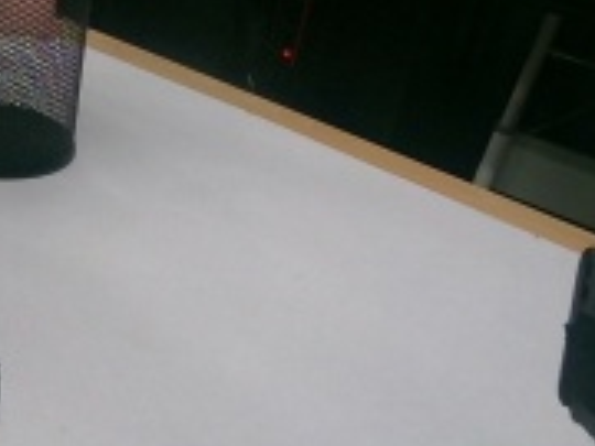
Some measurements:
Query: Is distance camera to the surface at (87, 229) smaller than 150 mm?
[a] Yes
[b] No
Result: [b] No
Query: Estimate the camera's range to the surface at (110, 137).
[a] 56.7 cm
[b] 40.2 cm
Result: [b] 40.2 cm
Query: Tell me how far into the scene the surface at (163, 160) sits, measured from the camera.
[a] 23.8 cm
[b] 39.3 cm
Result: [b] 39.3 cm
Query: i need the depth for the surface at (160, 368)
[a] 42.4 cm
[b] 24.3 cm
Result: [b] 24.3 cm
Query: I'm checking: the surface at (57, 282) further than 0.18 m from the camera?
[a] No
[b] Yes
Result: [b] Yes
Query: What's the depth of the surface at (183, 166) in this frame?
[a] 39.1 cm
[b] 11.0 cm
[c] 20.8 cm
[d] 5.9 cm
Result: [a] 39.1 cm
